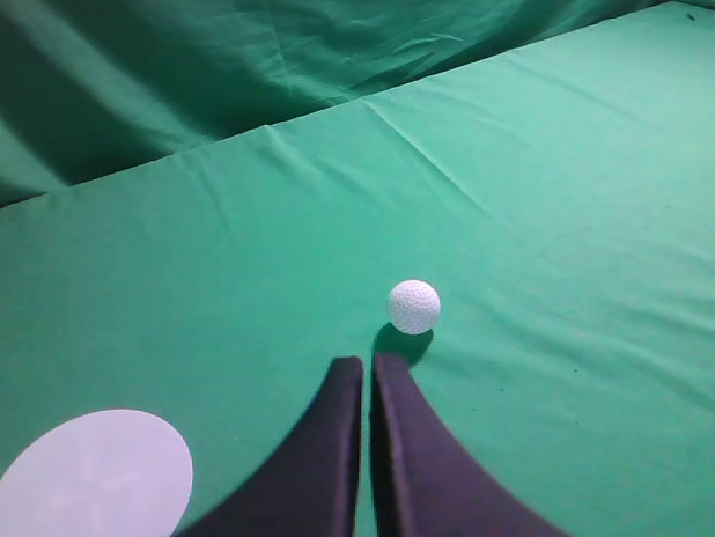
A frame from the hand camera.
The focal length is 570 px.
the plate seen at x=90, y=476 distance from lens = 37 centimeters
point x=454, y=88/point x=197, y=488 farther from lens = Point x=454, y=88
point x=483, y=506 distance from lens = 7 centimeters
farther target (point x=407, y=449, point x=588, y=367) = Point x=588, y=367
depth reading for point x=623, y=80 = 70 centimeters
